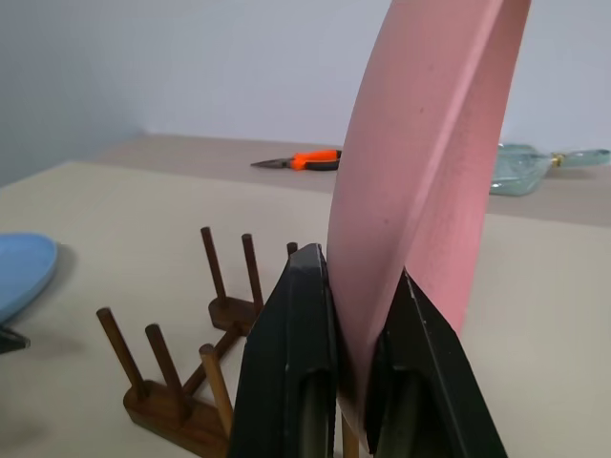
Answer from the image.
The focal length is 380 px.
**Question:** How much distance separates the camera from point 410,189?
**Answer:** 5.7 cm

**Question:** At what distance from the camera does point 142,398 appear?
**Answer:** 23.9 cm

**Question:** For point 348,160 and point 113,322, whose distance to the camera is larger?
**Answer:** point 113,322

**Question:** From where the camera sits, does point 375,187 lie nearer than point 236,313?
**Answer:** yes

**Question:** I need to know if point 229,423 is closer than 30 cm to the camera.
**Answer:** yes

